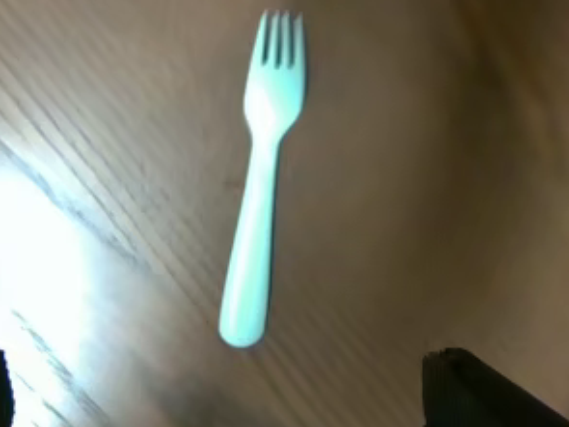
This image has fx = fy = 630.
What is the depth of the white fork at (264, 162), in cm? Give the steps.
Physical size ≈ 16.4 cm
Edge pixels: (238, 347), (286, 12)
Size in pixels = sqrt((286 - 238)^2 + (347 - 12)^2) = 338 px
Depth = focal length * physical size / size in pixels = 630 * 16.4 / 338 = 30.6 cm
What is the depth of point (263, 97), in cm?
28.4
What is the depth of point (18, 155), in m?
0.295
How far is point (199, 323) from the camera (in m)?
0.313
